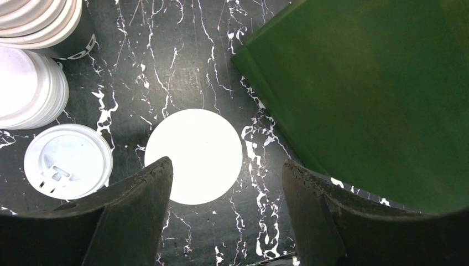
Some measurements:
<question>How far is the green bag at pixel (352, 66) from my fingertips, in cm? No need to be exact.</question>
<answer>Distance is 10 centimetres.</answer>
<question>Check whether the white lid at pixel (69, 155) lies right of the TCP. True or false?</question>
<answer>false</answer>
<question>How far does the arm still need to advance before the fingertips are even with the white lid at pixel (69, 155), in cm? No need to be exact.</question>
<answer>Around 7 centimetres to go.</answer>
